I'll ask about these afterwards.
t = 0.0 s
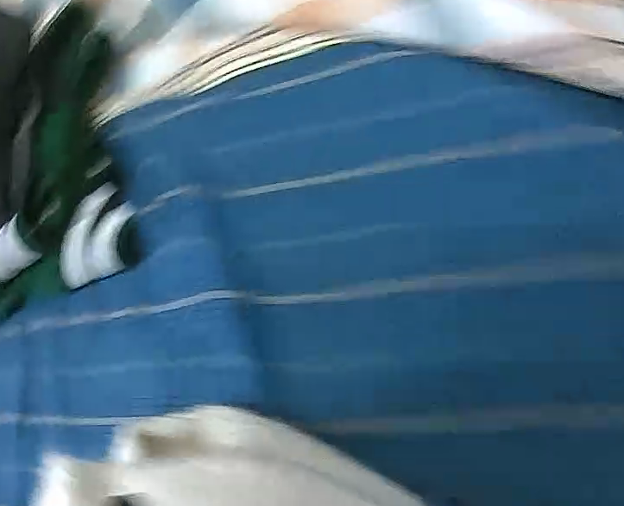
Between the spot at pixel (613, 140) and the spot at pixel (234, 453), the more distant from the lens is the spot at pixel (234, 453).
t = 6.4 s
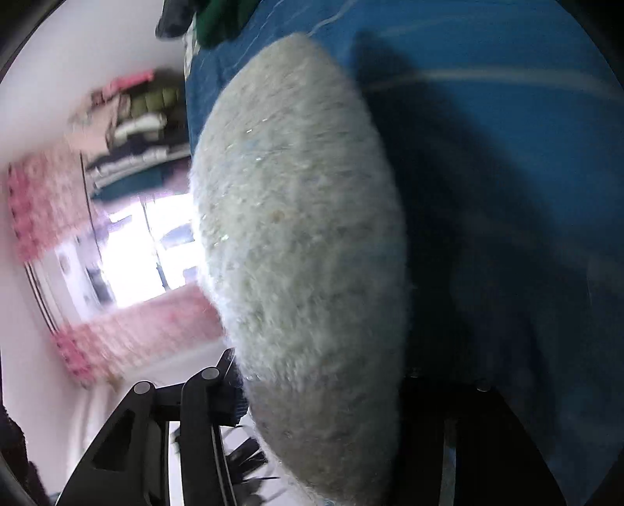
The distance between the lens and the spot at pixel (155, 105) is 105.2cm.
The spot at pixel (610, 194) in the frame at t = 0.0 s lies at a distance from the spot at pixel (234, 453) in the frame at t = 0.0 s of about 18.1cm.
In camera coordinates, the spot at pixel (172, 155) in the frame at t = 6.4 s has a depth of 126.6cm.
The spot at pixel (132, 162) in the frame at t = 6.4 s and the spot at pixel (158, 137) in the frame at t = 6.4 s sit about 24.4cm from each other.
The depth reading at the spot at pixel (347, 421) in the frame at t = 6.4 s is 5.4cm.
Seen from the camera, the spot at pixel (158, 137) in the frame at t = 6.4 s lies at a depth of 115.9cm.
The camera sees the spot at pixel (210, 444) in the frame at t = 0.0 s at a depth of 21.3cm.
